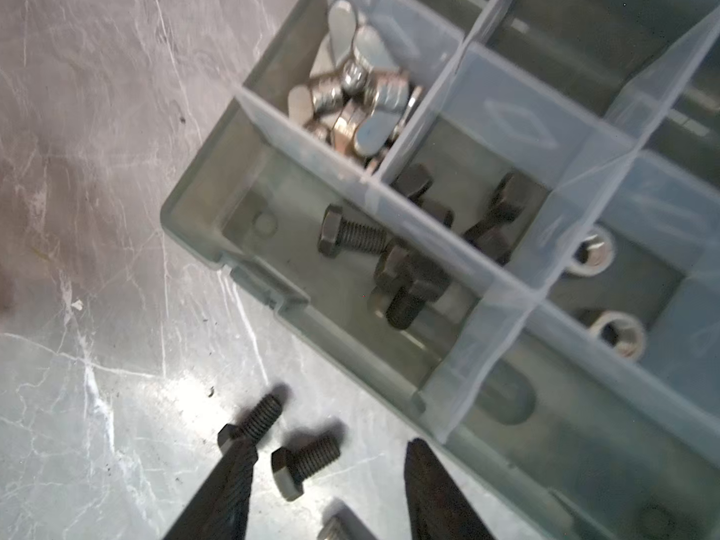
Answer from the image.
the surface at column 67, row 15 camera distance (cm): 20.3
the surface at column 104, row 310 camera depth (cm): 19.2
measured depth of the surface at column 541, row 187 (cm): 18.6
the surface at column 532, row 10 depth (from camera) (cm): 18.2
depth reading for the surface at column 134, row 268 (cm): 19.3
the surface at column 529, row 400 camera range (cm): 18.2
